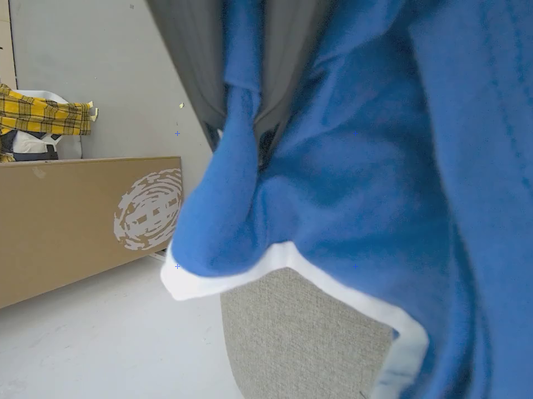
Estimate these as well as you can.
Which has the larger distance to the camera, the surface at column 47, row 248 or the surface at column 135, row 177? I think the surface at column 135, row 177.
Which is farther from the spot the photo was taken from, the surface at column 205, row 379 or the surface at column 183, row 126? The surface at column 183, row 126 is further.
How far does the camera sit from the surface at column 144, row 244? 66.6 centimetres from the camera.
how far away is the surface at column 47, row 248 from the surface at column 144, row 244 21.3 centimetres
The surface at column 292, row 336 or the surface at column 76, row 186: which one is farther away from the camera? The surface at column 76, row 186 is the farther one.
